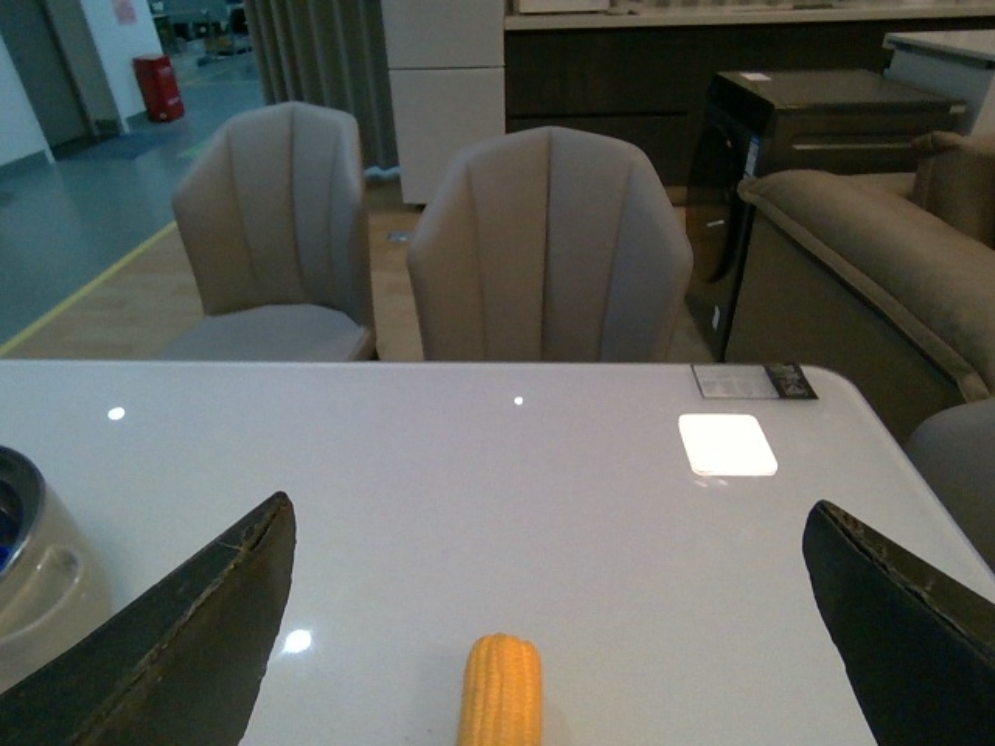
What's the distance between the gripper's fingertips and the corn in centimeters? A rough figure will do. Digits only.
32
